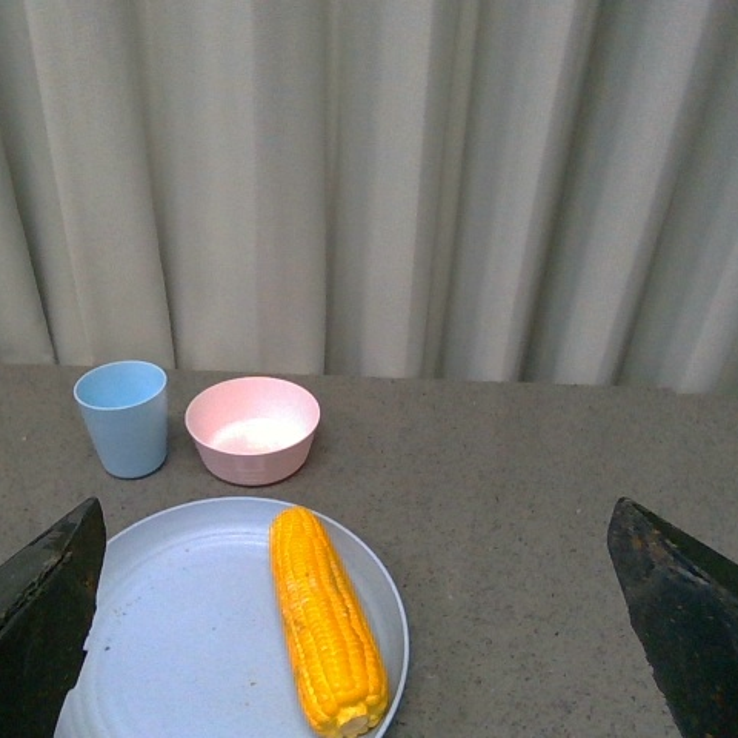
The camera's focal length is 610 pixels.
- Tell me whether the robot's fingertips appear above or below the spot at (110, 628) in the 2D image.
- above
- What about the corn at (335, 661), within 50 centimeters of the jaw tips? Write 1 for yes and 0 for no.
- 1
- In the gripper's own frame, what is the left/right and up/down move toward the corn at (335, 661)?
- 1.4 centimeters to the right, 23.2 centimeters down
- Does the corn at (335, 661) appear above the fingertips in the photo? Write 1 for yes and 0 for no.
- 0
